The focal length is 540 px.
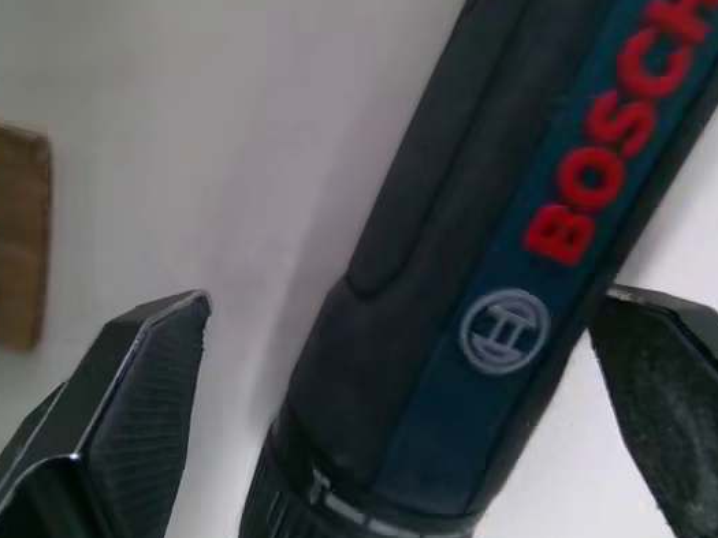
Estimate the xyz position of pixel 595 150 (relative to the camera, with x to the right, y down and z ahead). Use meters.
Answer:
(0.031, -0.016, 0.071)

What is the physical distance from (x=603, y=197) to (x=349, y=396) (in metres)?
0.047

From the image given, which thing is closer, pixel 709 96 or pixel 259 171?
pixel 709 96

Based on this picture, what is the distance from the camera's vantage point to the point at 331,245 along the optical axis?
102 mm

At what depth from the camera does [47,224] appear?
3.86 inches

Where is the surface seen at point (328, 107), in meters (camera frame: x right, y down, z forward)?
(-0.005, -0.028, 0.094)

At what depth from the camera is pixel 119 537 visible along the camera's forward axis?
0.065m

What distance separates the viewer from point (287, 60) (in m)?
0.091

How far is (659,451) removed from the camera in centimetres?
7.9

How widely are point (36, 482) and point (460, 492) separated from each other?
57 millimetres

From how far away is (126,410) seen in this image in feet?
0.219

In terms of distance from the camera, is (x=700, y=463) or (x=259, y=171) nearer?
(x=700, y=463)

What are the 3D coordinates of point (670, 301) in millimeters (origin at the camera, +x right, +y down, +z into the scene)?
(47, 5, 80)

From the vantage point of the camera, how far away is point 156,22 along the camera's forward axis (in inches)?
3.48

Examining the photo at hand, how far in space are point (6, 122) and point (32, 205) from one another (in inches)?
0.58

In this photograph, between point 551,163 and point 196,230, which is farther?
point 196,230

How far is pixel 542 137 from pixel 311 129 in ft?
0.135

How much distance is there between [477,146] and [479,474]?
0.048m

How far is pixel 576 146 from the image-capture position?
0.071 m

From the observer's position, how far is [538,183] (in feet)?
0.233

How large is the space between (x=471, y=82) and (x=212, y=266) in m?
0.058
